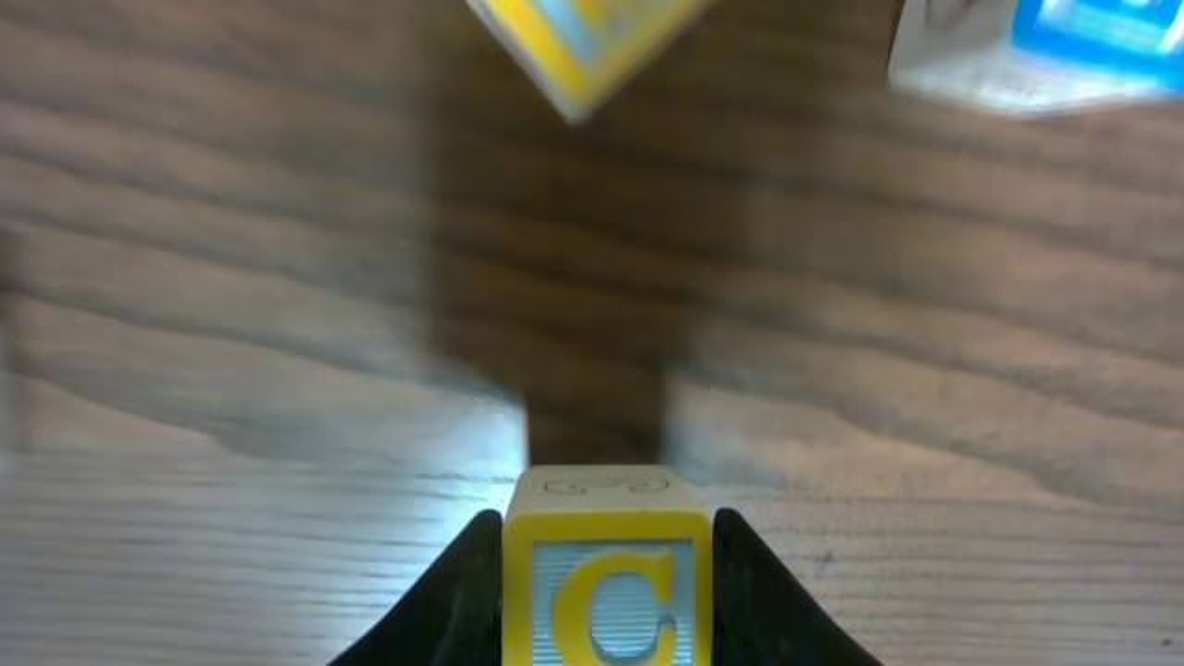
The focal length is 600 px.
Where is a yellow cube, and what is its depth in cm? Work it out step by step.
Pixel: (605, 539)
Edge pixels: (504, 566), (711, 566)
Size in the image = 711 − 504 = 207 px
Actual size ≈ 2.7 cm
Depth = focal length × actual size / size in the image = 600 × 2.7 / 207 = 7.8 cm
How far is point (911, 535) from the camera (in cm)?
13.5
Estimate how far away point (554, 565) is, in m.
0.078
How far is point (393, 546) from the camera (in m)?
0.125
